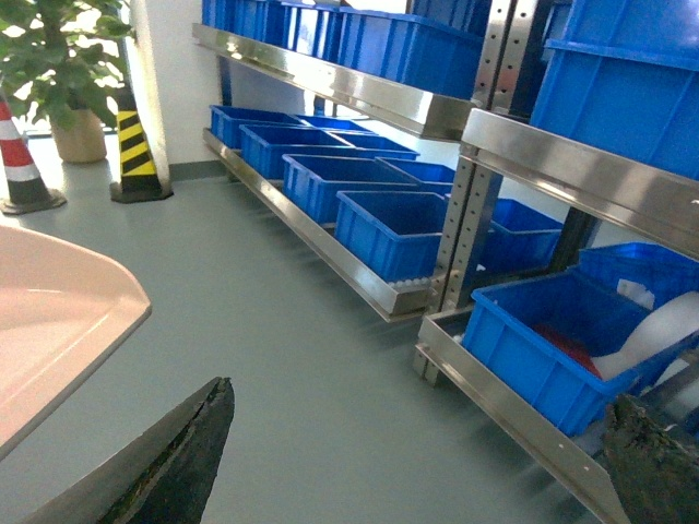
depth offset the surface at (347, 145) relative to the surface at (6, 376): 78.8 inches.
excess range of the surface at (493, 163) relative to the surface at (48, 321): 24.7 inches.
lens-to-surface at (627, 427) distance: 3.5 inches.
